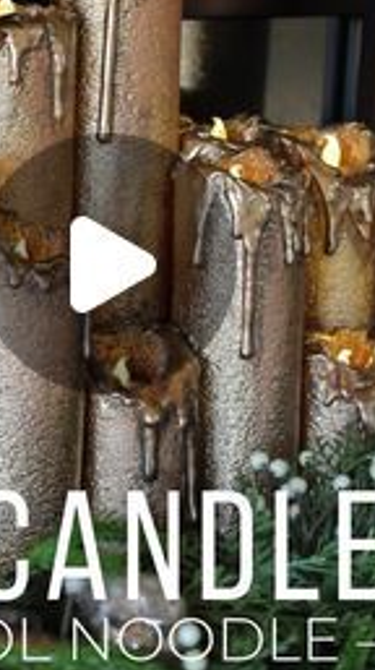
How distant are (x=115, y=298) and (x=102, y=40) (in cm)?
11

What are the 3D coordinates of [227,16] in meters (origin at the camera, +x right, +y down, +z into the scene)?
(0.02, -0.15, 1.11)

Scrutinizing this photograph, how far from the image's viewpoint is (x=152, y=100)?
39.5 inches

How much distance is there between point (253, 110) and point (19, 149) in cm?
22

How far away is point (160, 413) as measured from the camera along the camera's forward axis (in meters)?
1.00

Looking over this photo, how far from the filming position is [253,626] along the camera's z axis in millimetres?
948

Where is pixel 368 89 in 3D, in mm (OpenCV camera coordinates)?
(88, -119, 1173)

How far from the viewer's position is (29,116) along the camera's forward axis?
966 mm

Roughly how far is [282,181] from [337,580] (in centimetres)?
17

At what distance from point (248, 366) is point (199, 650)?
14cm

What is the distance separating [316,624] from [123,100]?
23 cm

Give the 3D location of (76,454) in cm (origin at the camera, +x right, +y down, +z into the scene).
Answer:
(-5, 5, 99)

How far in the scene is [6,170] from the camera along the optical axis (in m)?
0.97

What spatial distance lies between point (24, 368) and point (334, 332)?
0.18 meters

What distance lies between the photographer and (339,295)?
42.1 inches

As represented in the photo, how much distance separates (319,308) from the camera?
1.07 metres

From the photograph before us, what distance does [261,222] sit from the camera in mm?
994

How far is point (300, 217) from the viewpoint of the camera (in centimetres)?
100
